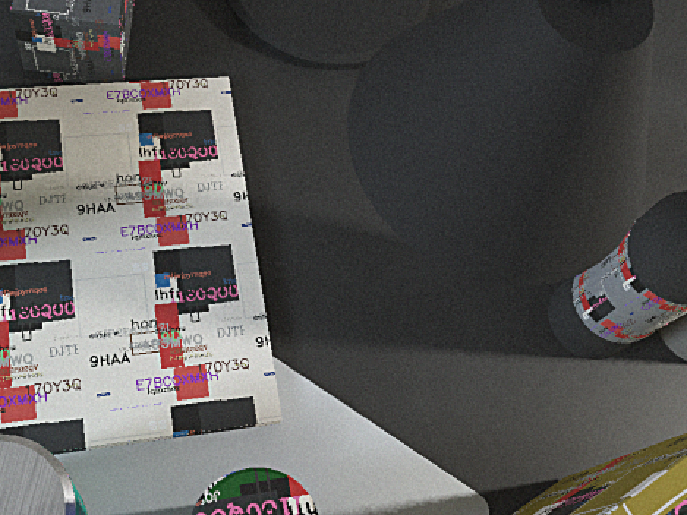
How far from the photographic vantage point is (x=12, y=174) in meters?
0.581

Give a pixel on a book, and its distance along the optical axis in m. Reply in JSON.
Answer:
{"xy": [120, 265], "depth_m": 0.572}

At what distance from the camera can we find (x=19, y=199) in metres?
0.575

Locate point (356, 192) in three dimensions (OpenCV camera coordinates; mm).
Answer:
(9, -45, 636)

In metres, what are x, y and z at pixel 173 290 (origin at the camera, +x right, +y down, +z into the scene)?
(-0.107, 0.021, 0.572)

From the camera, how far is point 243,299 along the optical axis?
57.9cm

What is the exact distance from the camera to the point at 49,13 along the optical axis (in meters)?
0.557

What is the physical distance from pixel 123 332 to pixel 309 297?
12.3 cm

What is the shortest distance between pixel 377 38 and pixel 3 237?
0.297 m

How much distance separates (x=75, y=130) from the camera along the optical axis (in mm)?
601

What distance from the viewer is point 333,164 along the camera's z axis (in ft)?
2.102

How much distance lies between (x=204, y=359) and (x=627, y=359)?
28.8 cm

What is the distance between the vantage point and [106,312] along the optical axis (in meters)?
0.559

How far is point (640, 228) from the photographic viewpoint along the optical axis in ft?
1.684
